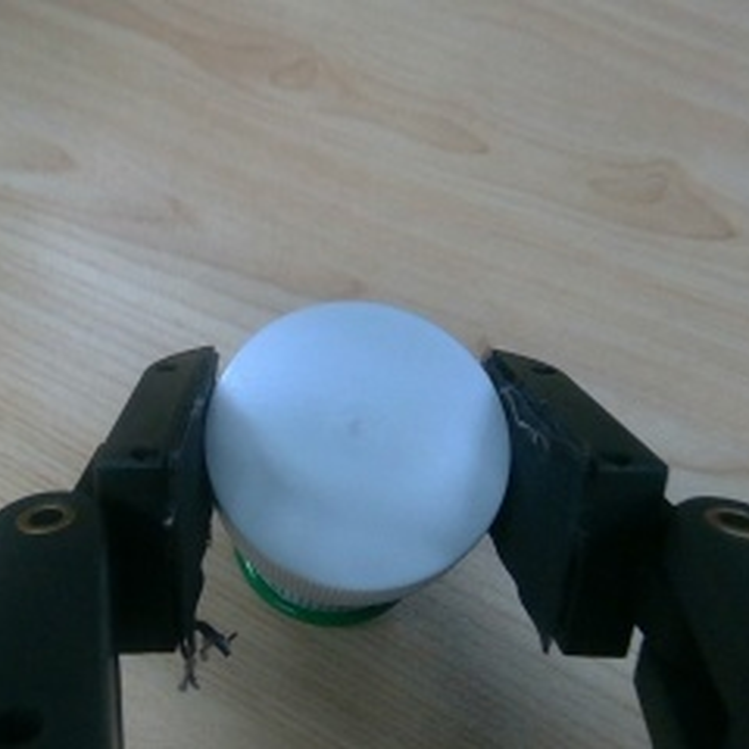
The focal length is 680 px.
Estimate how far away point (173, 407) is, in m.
0.08
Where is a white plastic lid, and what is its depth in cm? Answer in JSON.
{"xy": [357, 419], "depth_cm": 8.2}
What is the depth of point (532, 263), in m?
0.17
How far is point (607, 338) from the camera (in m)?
0.16
